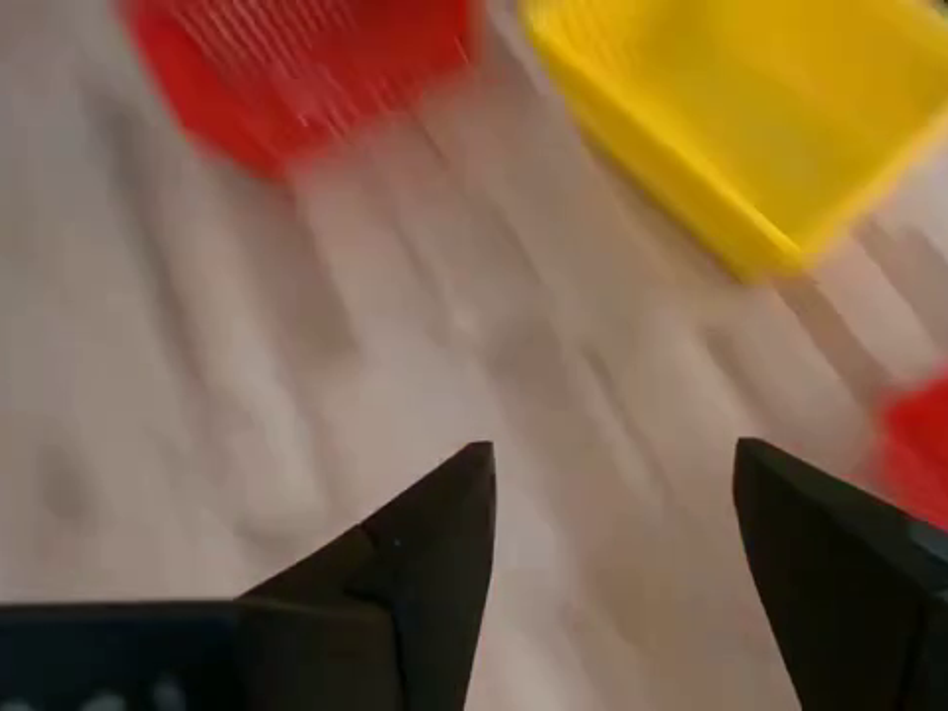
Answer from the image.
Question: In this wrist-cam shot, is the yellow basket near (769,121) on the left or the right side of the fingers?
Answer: Right

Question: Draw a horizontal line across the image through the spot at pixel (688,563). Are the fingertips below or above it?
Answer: Above

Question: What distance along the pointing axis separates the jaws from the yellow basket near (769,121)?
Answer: 0.240 meters

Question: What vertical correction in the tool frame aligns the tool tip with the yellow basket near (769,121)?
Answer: 0.054 meters up

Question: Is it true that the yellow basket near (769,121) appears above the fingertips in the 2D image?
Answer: Yes

